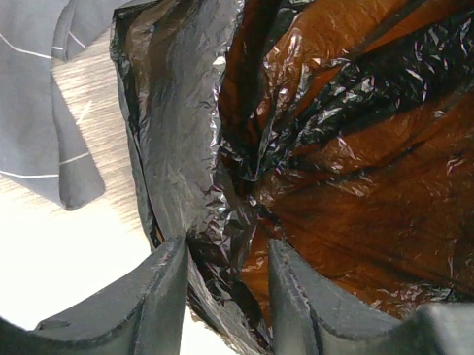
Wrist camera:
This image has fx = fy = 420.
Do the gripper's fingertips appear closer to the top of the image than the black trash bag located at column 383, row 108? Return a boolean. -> false
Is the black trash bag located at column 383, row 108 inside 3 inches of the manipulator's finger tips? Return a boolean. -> false
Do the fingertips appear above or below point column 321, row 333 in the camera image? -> above
